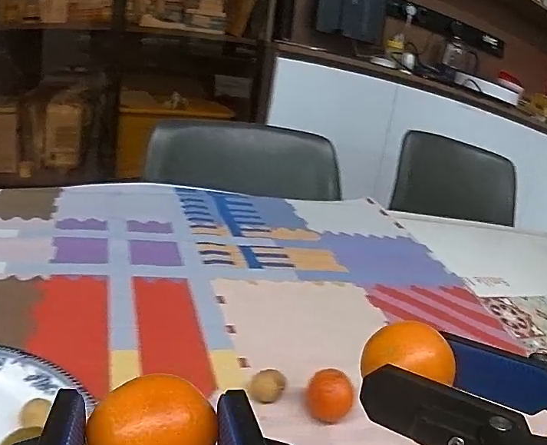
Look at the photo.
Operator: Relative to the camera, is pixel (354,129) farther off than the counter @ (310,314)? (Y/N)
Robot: Y.
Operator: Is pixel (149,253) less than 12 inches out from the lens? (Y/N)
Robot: N.
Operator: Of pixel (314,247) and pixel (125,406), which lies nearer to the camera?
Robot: pixel (125,406)
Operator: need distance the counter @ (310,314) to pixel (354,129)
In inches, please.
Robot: 37.6
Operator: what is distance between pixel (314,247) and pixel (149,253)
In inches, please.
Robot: 9.1
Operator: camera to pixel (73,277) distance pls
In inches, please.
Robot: 17.8
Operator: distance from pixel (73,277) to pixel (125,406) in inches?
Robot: 15.2
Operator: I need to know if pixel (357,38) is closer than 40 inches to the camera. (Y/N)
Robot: N.
